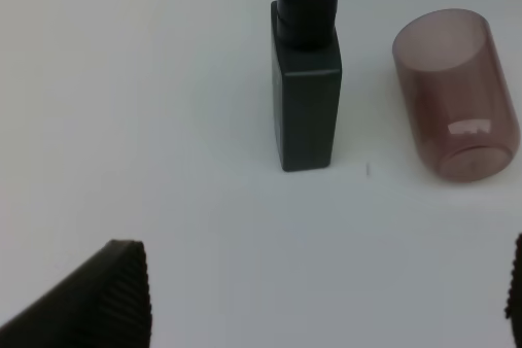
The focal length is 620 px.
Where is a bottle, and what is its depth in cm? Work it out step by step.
Position in the image: (305, 44)
Edges: (273, 69), (341, 67)
Apparent span = √((341 - 273)² + (69 - 67)²) = 68 px
True span ≈ 3.6 cm
Depth = focal length × true span / apparent span = 620 × 3.6 / 68 = 32.8 cm
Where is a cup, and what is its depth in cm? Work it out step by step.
Position in the image: (463, 120)
Edges: (431, 14), (480, 178)
Apparent span = √((480 - 431)² + (178 - 14)²) = 171 px
True span ≈ 11.2 cm
Depth = focal length × true span / apparent span = 620 × 11.2 / 171 = 40.6 cm
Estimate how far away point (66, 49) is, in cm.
47.7
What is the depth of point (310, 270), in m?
0.373
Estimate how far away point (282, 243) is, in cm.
38.4
